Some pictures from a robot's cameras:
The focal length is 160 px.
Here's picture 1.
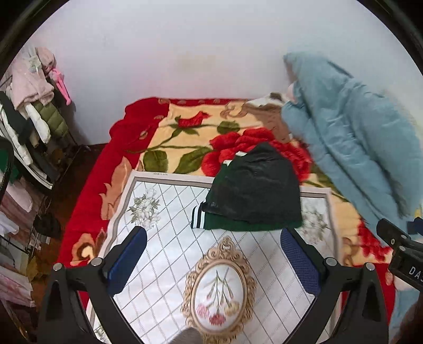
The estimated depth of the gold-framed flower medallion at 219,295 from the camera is 0.345 m.
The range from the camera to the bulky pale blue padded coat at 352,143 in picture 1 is 0.460 m.
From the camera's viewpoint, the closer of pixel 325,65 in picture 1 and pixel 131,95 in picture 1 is pixel 325,65 in picture 1.
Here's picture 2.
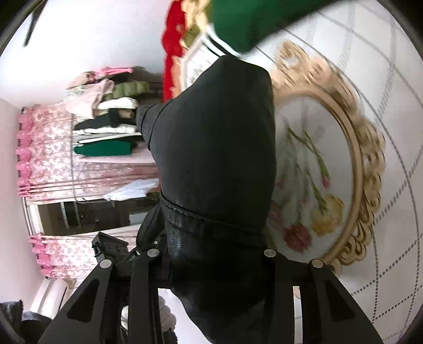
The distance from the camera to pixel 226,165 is 0.076 m.
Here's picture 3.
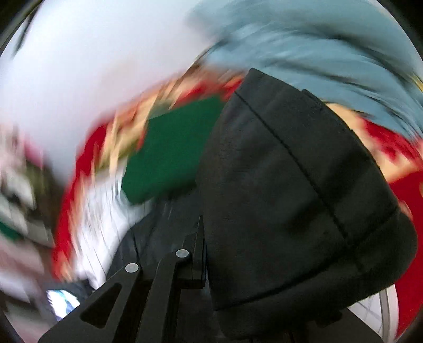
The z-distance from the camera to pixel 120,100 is 0.870 m.
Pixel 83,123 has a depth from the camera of 0.913 m.
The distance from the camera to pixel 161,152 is 0.381 m.
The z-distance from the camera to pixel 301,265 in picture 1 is 0.080 m.
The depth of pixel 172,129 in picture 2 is 0.078 m.
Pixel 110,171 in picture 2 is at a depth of 1.654 m.
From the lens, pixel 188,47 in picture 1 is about 0.698 m away.
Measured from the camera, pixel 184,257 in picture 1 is 0.431 m away.
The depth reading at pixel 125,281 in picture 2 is 0.060 m.
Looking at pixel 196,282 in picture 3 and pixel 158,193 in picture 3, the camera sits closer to pixel 196,282 in picture 3.
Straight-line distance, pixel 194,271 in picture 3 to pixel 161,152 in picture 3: 0.349 m.
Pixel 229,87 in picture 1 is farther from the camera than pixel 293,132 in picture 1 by 0.206 m.
